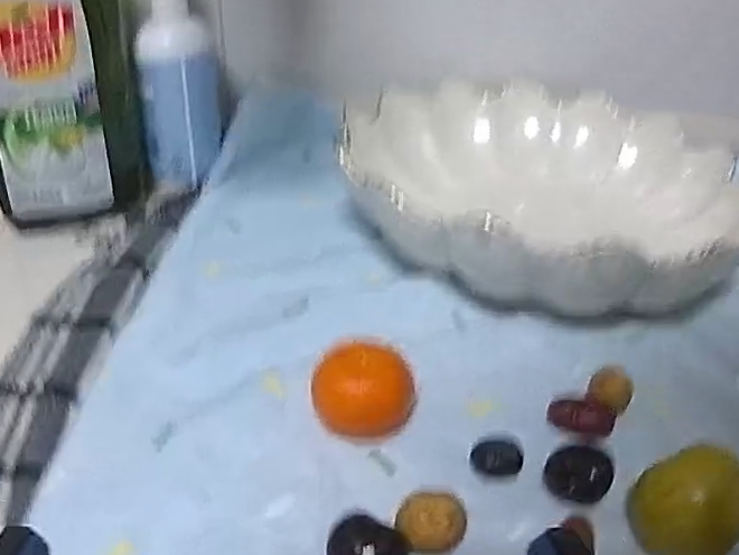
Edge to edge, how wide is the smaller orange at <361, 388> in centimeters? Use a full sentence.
The smaller orange at <361, 388> is roughly 4 cm across.
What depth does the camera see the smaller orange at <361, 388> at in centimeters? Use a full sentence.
From the viewpoint of this photo, the smaller orange at <361, 388> is 29 cm away.
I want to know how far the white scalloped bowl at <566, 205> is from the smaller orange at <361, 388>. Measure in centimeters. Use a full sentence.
Measured in 3D, the distance from the white scalloped bowl at <566, 205> to the smaller orange at <361, 388> is 28 cm.
